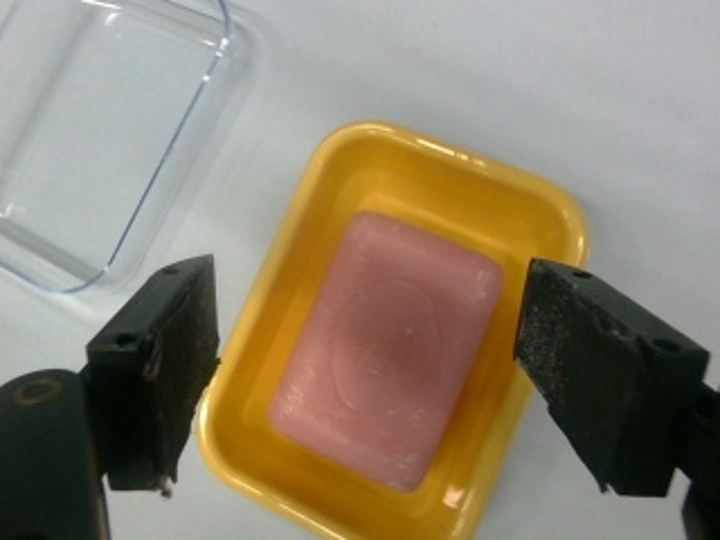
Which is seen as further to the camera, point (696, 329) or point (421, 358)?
point (696, 329)

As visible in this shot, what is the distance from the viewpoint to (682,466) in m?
0.074

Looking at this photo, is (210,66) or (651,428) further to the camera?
(210,66)

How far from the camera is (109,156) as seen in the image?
207 mm

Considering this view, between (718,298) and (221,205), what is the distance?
0.188 m

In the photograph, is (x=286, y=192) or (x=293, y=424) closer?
(x=293, y=424)

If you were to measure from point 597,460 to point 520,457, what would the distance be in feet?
0.354

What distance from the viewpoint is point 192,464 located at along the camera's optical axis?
0.189 m

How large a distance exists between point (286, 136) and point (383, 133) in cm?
5.7

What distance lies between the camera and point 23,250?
206 mm

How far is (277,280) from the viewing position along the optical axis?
16.3cm

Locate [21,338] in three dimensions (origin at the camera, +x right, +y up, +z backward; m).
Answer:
(-0.149, -0.030, -0.201)

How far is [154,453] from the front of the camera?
0.070 m

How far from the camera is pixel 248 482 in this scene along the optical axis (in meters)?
0.156

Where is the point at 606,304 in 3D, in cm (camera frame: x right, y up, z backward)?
(4.0, -0.6, -8.3)

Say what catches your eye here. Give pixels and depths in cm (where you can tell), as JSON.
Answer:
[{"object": "clear plastic lid", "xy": [73, 136]}, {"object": "yellow dish", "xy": [316, 214], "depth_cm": 16.9}, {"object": "pink soap bar", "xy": [388, 352], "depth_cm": 14.8}]

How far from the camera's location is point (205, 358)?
0.309 feet

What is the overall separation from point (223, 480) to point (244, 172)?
0.119 meters
